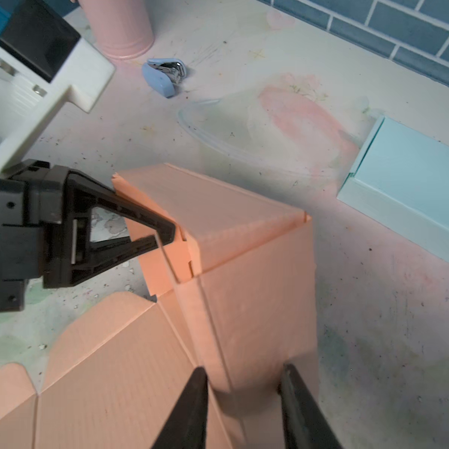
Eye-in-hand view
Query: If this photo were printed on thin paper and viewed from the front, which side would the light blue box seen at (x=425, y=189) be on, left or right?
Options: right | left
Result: right
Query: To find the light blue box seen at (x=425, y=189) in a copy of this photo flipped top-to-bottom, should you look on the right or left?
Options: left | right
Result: right
